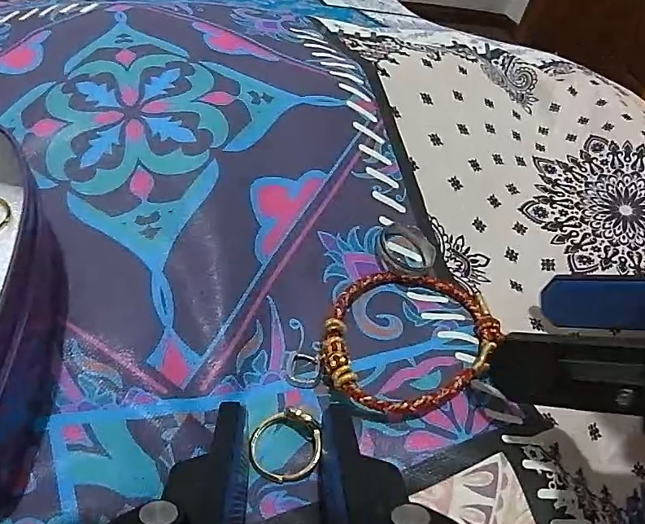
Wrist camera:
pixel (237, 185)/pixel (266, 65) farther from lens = Pixel (266, 65)
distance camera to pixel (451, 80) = 241 millimetres
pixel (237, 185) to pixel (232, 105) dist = 35 millimetres
